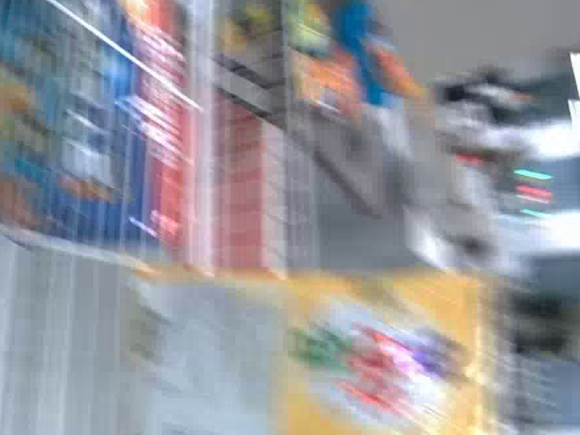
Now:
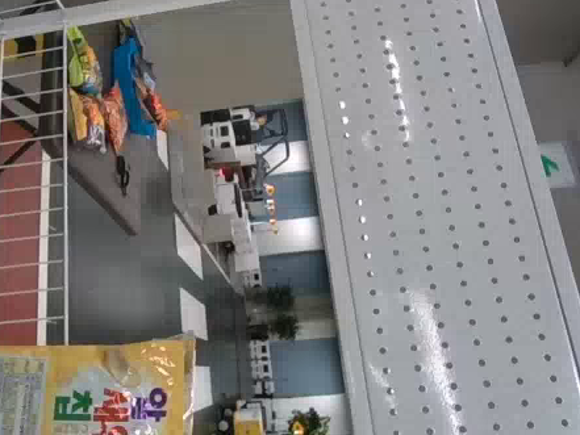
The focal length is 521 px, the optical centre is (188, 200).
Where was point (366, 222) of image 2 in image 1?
out of view
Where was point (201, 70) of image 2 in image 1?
[442, 29]
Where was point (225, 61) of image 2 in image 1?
[472, 14]
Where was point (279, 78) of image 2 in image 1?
[548, 24]
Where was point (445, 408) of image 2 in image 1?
out of view
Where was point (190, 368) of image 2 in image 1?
[485, 313]
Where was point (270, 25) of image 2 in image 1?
out of view
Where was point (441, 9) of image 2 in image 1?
out of view
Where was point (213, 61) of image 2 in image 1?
[457, 16]
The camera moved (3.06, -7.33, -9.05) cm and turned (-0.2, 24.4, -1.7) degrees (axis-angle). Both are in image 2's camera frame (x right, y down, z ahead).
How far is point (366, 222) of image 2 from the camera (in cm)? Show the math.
Same point in image 1: out of view, so can't triangulate
Depth ~ 45.6 cm
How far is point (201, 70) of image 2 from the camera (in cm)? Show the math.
Same point in image 1: (442, 29)
Lens distortion: small
Without the rotation = (442, 29) rotated by (0.2, -24.4, 1.7) degrees = (207, 48)
Parallax in y = 48 - 70 = -22 px
Pixels from centre = 48 - 200 = -152 px
Depth = (focal length * move down - pixels from centre * move ahead) / parallax = (521 * (-7.33) - (-152) * (-9.05)) / (-22) = (-3818.93 - 1375.6) / (-22) = -5194.53 / (-22) = 236.1 cm
